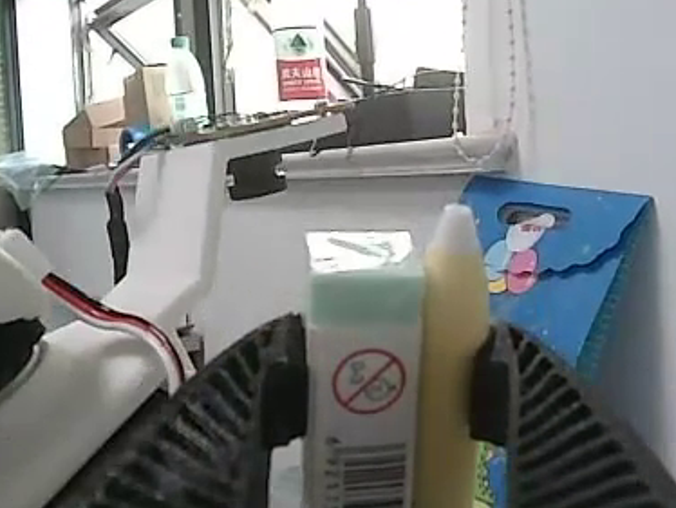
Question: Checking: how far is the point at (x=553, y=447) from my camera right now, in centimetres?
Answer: Depth: 9.6 cm.

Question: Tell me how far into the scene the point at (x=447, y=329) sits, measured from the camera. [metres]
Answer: About 0.118 m from the camera.

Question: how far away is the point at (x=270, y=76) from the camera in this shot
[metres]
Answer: Approximately 1.280 m.

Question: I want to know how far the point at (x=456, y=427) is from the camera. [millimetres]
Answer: Somewhere near 123 mm.

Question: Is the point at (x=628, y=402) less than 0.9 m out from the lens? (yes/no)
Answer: Yes.

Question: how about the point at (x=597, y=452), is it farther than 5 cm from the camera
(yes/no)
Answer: Yes.

